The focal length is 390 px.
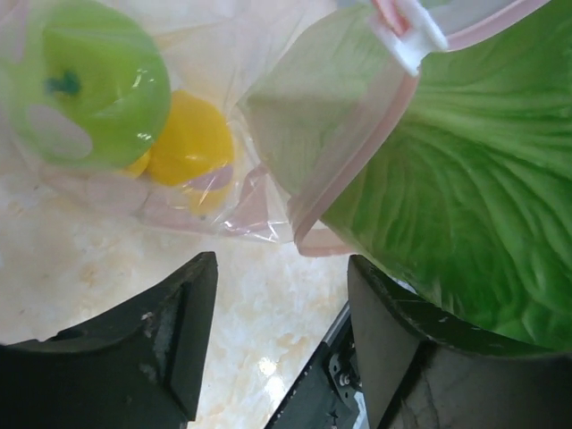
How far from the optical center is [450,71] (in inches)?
4.07

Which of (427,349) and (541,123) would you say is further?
(541,123)

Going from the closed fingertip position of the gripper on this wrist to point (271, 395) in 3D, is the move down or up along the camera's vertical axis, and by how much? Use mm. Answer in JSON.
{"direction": "down", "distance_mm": 152}

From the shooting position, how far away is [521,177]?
3.78 inches

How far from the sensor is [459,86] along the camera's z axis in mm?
102

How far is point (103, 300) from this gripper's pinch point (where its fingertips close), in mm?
158

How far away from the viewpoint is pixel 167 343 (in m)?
0.087

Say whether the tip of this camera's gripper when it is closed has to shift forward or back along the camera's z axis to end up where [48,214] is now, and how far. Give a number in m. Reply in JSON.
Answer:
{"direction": "forward", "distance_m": 0.080}

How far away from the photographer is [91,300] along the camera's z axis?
243 millimetres

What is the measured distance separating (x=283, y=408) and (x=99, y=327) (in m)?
0.343

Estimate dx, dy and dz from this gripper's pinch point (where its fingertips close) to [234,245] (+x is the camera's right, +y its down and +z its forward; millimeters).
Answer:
(-44, 9, 201)

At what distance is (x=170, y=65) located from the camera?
12.46 inches

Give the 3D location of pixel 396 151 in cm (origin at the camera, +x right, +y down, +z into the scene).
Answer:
(3.3, -1.9, 11.5)

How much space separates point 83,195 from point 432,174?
0.221 meters

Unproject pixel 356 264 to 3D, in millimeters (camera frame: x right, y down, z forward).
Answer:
(23, 17, 130)

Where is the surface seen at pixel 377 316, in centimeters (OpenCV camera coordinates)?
(2.3, 2.6, 9.9)

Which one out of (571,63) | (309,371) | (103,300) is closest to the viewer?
(571,63)

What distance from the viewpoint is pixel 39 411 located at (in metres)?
0.047

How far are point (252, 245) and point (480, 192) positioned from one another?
0.281 metres

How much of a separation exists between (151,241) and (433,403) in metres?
0.252

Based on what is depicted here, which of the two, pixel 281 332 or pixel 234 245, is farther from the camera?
pixel 281 332

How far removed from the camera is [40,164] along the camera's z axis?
0.229 metres

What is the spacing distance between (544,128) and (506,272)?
0.121 feet

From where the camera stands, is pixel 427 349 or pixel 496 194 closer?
pixel 427 349

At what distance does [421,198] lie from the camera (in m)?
0.112

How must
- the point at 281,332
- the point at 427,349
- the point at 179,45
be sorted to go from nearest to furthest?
the point at 427,349, the point at 179,45, the point at 281,332

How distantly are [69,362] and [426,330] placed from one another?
63mm
